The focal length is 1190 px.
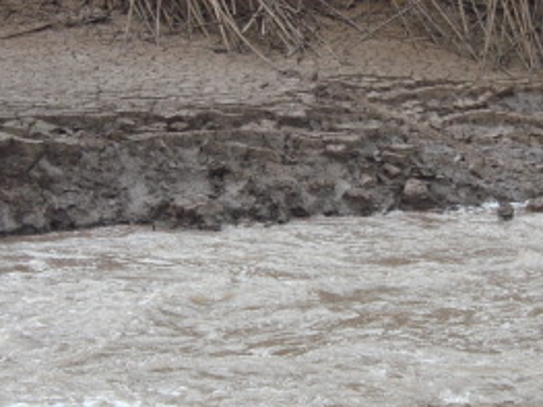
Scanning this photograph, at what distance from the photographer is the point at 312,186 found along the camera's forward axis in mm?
6947

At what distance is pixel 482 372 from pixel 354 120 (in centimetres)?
341

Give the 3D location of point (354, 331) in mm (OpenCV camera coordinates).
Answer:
(336, 519, 4817)

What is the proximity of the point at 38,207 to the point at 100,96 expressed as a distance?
112 centimetres

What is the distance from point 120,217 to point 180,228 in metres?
0.34

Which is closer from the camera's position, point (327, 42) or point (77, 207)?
point (77, 207)

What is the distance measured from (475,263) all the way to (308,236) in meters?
1.01

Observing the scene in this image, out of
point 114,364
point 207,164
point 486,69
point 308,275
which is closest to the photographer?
point 114,364

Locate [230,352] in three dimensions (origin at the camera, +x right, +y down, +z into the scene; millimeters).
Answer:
(-155, 567, 4584)

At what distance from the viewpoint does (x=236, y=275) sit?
223 inches

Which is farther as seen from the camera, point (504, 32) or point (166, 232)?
point (504, 32)

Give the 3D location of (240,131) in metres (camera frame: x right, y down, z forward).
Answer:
(-0.18, -0.43, 7.04)

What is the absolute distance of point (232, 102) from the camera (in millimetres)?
7342

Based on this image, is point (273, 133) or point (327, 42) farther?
point (327, 42)

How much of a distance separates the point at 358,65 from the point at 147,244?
2.78 m

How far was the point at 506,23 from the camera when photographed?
857 cm

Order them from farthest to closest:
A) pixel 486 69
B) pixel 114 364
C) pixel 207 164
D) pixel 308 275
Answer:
pixel 486 69 → pixel 207 164 → pixel 308 275 → pixel 114 364

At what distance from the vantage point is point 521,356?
4.46 m

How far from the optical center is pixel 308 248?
6172 millimetres

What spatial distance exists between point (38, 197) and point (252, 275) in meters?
1.53

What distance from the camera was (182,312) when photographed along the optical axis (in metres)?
5.11

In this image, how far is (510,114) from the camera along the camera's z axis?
7.84 metres

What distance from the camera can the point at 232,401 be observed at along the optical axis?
13.2 ft
